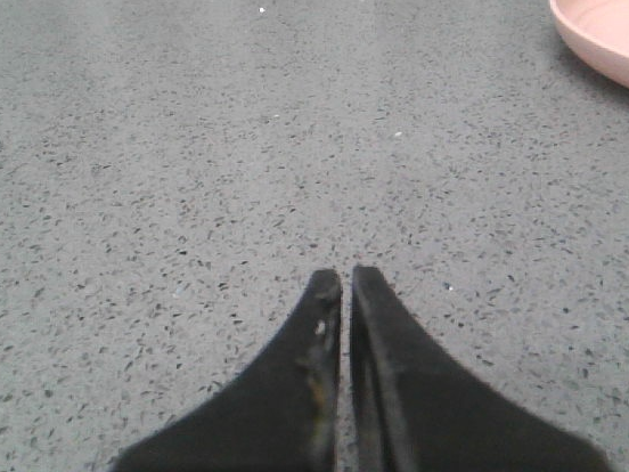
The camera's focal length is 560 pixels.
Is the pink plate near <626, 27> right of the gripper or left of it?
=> Right.
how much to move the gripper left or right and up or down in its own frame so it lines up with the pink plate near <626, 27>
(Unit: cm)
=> 16.9 centimeters right; 3.7 centimeters up.
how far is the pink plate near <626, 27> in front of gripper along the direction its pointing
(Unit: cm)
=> 23.9 centimeters.
